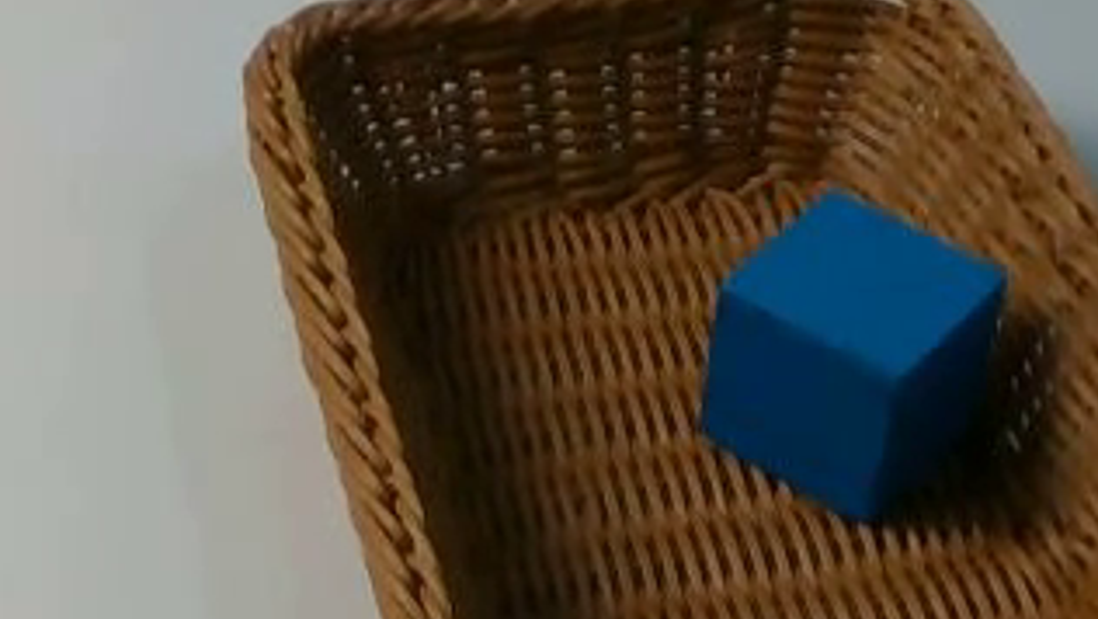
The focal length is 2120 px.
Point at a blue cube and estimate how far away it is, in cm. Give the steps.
Pixel: (853, 332)
Edges: (785, 482), (906, 227)
Size in pixels = √((906 - 785)² + (482 - 227)²) = 282 px
Actual size ≈ 6.8 cm
Distance = focal length · actual size / size in pixels = 2120 · 6.8 / 282 = 51.1 cm
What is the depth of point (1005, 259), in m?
0.545
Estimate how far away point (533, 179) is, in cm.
60.3
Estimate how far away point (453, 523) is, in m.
0.523
